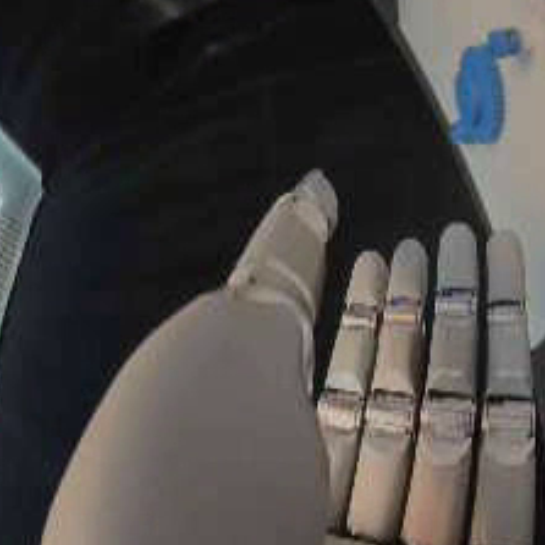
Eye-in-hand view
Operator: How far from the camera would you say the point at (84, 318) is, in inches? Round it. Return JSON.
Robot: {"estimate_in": 41}
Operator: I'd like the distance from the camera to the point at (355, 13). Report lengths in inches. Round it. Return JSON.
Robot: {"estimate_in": 36}
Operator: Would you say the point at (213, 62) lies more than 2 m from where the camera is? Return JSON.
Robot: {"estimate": false}
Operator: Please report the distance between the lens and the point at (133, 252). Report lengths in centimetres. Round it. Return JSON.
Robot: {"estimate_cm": 103}
